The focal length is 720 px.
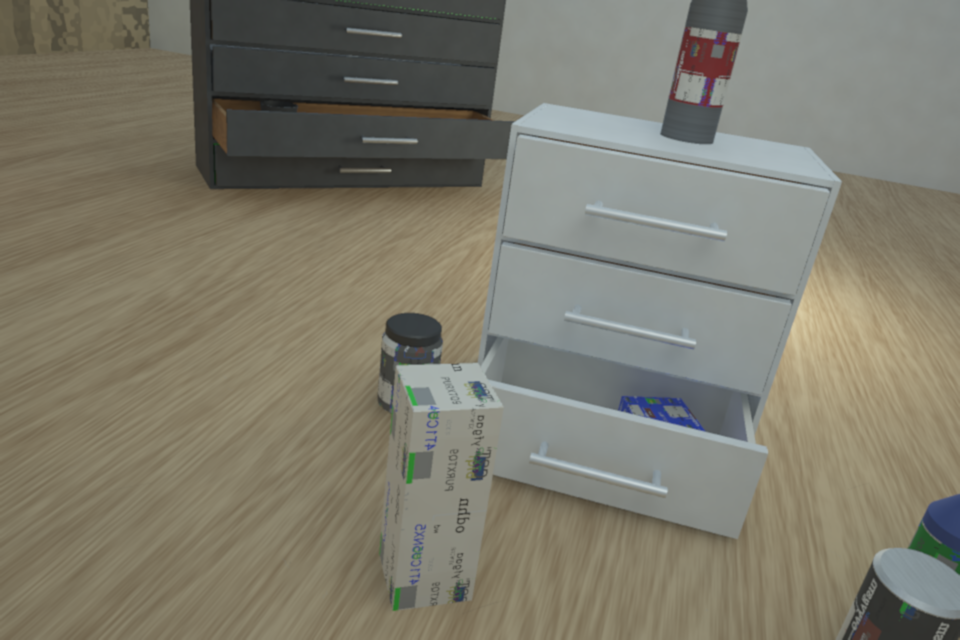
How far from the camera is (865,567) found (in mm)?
745

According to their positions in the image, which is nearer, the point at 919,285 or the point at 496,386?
the point at 496,386

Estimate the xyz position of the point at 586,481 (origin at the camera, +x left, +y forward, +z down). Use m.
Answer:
(-0.113, 0.766, 0.172)

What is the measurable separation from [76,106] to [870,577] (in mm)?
2394

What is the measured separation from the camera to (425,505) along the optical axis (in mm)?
574

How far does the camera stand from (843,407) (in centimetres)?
106.0

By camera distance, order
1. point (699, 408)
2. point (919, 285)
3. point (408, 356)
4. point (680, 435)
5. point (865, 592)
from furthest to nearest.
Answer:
point (919, 285) > point (699, 408) > point (408, 356) > point (680, 435) > point (865, 592)

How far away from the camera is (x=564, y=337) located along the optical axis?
0.819 m

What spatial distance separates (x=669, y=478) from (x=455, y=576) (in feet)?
0.832

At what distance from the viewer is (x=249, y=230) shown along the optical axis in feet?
4.639

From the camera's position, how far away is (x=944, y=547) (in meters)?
0.667

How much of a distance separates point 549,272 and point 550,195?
86 mm

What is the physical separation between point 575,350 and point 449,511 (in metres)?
0.298

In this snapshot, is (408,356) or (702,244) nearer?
(702,244)

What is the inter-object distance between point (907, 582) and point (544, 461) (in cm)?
32.2

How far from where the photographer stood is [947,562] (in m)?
0.667

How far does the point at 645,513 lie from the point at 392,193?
1204mm

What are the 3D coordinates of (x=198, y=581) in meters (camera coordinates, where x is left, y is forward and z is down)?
(0.241, 0.619, 0.224)

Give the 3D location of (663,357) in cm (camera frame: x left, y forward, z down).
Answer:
(-20.3, 79.9, 4.2)

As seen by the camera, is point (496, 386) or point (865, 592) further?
point (496, 386)

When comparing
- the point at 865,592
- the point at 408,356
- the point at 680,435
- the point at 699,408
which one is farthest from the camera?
the point at 699,408

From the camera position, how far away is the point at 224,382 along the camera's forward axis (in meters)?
0.908

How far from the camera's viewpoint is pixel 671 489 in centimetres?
74.4
